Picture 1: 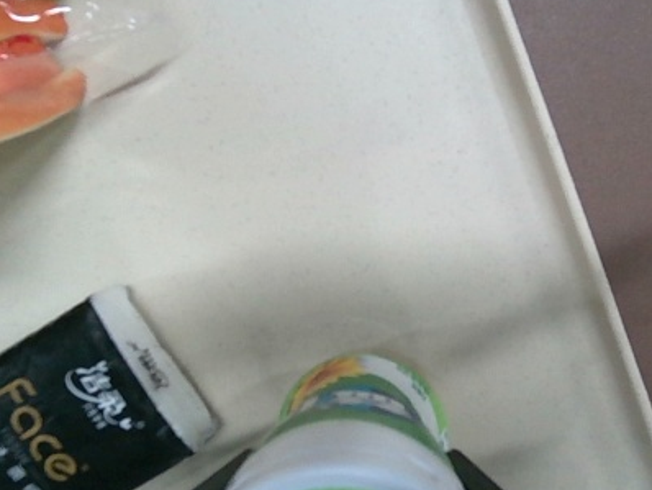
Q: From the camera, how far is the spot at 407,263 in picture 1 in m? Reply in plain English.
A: Relative to the camera, the spot at 407,263 in picture 1 sits at a depth of 0.194m.
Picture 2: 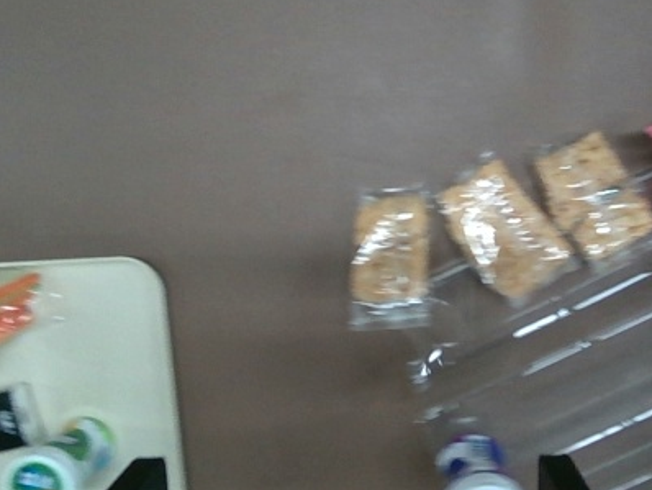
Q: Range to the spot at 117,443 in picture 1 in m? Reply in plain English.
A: The image puts the spot at 117,443 in picture 1 at a depth of 0.183m.
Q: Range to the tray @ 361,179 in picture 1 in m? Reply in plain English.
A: Along the camera's viewing axis, the tray @ 361,179 in picture 1 is 0.192m out.
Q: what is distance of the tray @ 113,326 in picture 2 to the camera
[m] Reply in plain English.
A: The z-distance from the camera to the tray @ 113,326 in picture 2 is 0.593m.
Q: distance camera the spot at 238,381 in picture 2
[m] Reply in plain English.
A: The spot at 238,381 in picture 2 has a depth from the camera of 0.587m.
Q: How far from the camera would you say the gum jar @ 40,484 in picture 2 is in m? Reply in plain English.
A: The camera is separated from the gum jar @ 40,484 in picture 2 by 0.530m.
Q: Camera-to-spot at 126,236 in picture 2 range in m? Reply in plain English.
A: In camera coordinates, the spot at 126,236 in picture 2 has a depth of 0.582m.
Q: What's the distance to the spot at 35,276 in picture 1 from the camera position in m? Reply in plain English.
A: The range from the camera to the spot at 35,276 in picture 1 is 0.209m.
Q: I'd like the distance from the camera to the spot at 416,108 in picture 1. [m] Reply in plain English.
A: The estimated depth of the spot at 416,108 in picture 1 from the camera is 0.187m.
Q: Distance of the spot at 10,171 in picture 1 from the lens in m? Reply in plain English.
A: The z-distance from the camera to the spot at 10,171 in picture 1 is 0.205m.
